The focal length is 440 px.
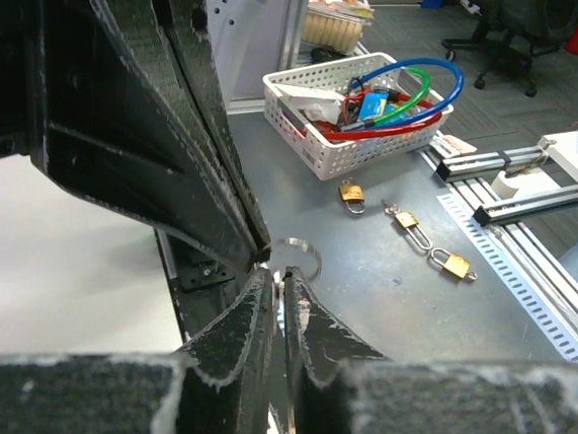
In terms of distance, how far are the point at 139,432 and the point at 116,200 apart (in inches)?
5.18

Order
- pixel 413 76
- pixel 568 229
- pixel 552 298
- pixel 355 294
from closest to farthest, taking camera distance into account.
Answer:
pixel 355 294
pixel 552 298
pixel 413 76
pixel 568 229

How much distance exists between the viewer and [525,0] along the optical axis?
8.410ft

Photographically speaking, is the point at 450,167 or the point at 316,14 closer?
the point at 450,167

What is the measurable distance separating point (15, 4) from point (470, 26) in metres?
3.903

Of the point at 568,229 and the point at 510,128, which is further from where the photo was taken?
the point at 510,128

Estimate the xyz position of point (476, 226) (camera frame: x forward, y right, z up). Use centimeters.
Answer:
(72.4, 30.8, -1.6)

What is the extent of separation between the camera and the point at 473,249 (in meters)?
0.687

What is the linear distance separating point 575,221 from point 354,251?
1674mm

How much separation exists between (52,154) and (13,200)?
0.548 m

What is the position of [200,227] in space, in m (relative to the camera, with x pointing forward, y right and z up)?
(0.145, -0.029, -0.004)

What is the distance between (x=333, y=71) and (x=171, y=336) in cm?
59.1

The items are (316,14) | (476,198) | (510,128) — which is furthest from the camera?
(510,128)

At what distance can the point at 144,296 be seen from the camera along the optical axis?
53.9cm

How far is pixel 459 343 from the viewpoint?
1.871ft

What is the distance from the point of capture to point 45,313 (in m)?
0.500

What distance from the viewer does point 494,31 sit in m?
3.165

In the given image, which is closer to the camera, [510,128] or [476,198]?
[476,198]

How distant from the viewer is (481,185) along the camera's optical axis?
0.800 meters

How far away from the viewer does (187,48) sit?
0.134 metres

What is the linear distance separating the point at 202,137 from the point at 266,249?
0.041 metres

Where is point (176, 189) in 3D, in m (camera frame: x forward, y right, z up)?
(0.142, -0.037, 0.009)

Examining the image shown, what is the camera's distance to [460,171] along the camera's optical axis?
788 mm
